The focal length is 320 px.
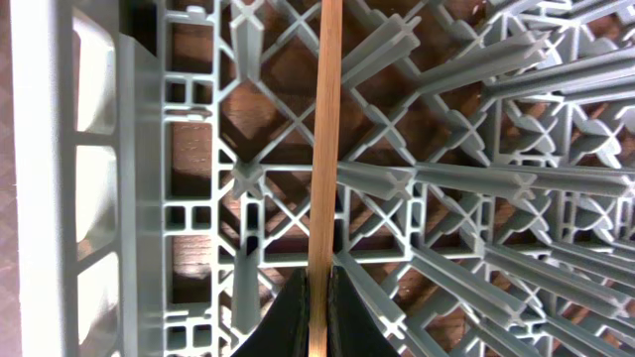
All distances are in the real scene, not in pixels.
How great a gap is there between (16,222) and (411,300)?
23.9cm

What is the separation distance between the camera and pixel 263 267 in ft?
0.606

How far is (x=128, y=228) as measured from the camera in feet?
0.432

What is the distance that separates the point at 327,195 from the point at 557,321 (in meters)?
0.231

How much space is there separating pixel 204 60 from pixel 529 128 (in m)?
0.206

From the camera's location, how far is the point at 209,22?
17.1 centimetres

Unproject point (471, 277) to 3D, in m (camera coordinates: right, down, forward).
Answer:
(0.076, 0.049, 0.155)

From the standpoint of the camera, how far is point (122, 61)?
125 millimetres

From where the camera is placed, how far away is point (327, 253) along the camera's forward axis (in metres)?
0.090

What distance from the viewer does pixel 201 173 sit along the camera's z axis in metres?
0.184

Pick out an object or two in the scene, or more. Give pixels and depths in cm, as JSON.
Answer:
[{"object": "thin wooden chopstick", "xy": [324, 149], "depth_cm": 8.8}]

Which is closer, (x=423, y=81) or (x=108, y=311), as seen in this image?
(x=108, y=311)

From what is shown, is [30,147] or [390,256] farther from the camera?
[390,256]

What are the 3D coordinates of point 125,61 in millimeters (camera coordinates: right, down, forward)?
(-75, -46, 127)

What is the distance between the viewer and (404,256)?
7.89 inches

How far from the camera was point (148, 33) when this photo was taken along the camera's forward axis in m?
0.168

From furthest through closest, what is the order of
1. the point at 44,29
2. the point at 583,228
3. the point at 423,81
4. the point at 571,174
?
the point at 583,228
the point at 423,81
the point at 571,174
the point at 44,29

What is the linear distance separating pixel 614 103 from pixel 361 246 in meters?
0.208
